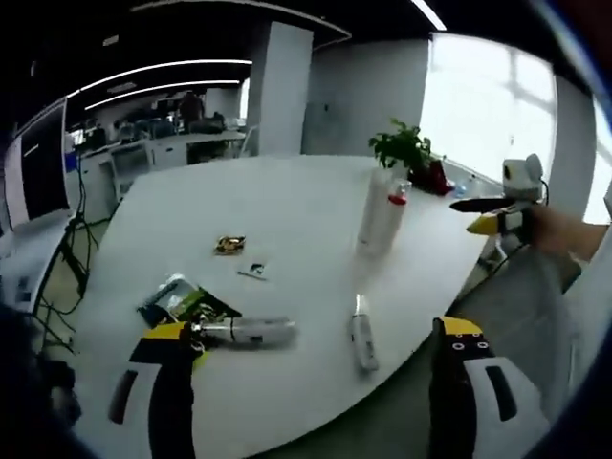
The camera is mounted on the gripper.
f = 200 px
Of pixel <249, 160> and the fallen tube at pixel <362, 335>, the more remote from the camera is pixel <249, 160>.
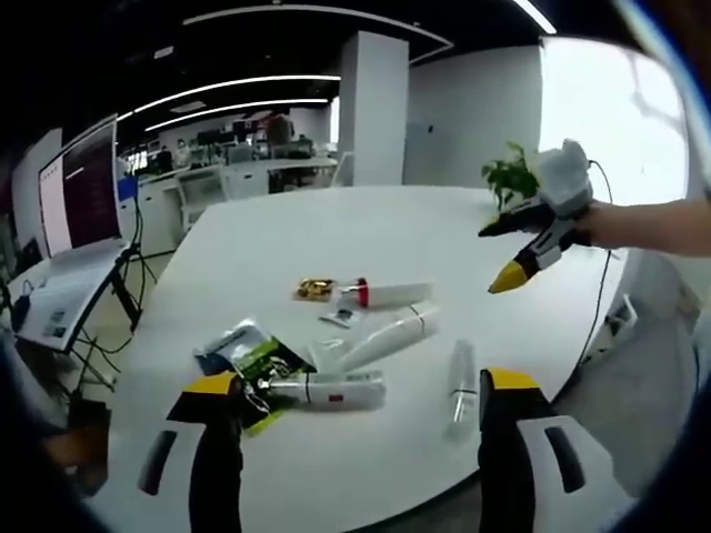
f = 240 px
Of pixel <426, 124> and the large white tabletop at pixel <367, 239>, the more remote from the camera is pixel <426, 124>.
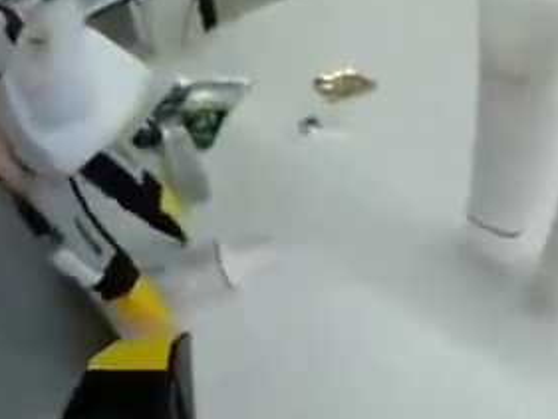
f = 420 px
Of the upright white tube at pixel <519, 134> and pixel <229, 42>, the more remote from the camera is pixel <229, 42>.
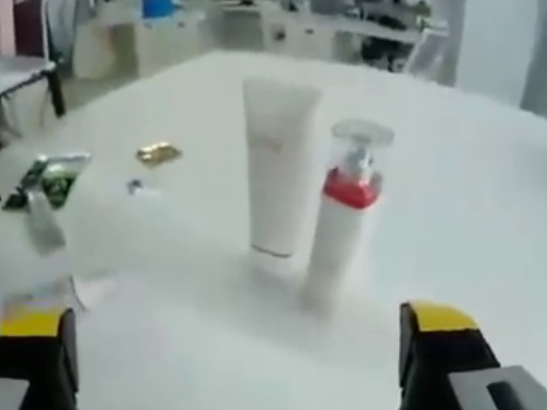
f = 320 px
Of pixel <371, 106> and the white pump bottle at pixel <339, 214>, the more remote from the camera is pixel <371, 106>.
